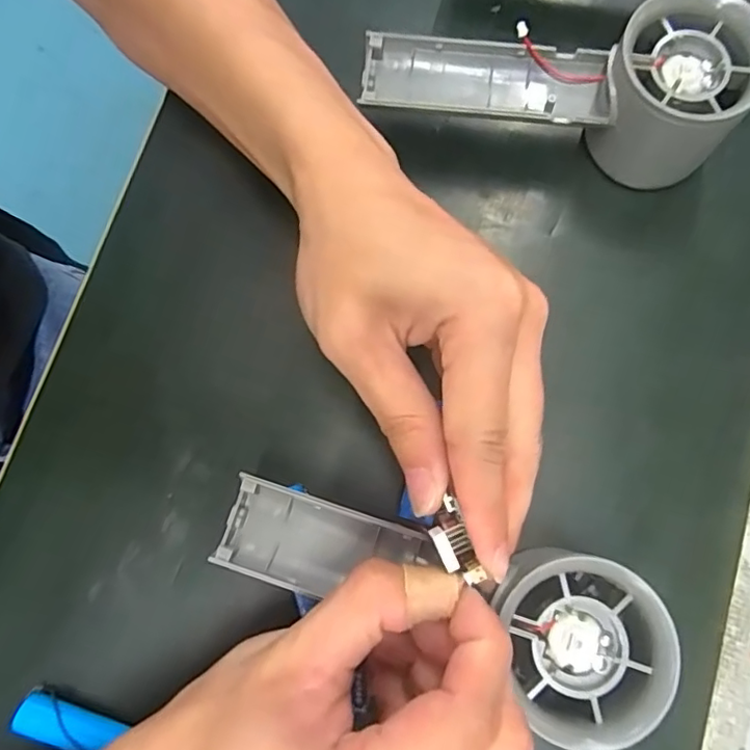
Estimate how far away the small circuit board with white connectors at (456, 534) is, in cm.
18.7
